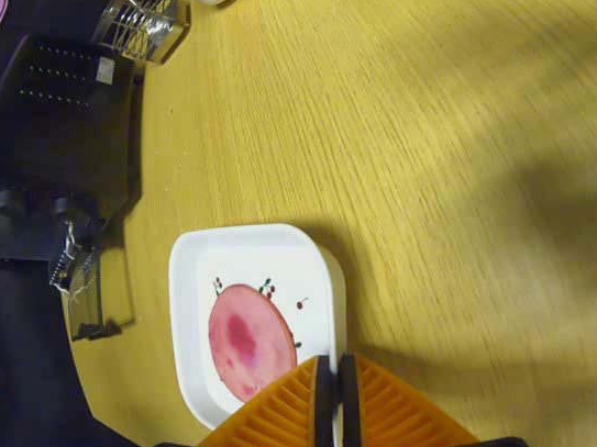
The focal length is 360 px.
**How far off is the spot at pixel (161, 44) from whoever took this picture?
[A] 35.6 cm
[B] 16.3 cm**
A

**Compare the depth of the pink round food located at (250, 341) and the white tray located at (194, 265). Which is farther?
[A] the white tray
[B] the pink round food**
A

**What's the camera's distance to the spot at pixel (189, 263)?
[A] 40.1 cm
[B] 24.0 cm**
B

